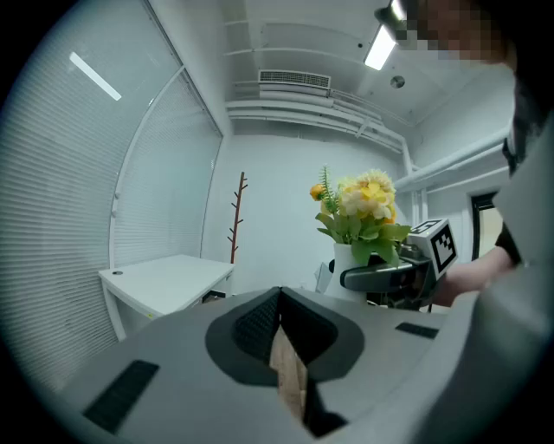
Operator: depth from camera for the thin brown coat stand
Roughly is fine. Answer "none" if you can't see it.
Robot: 1.3 metres
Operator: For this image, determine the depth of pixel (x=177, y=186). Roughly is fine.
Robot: 0.9 metres
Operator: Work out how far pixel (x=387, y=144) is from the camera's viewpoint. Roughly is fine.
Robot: 1.5 metres
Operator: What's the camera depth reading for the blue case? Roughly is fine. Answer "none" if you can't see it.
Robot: none
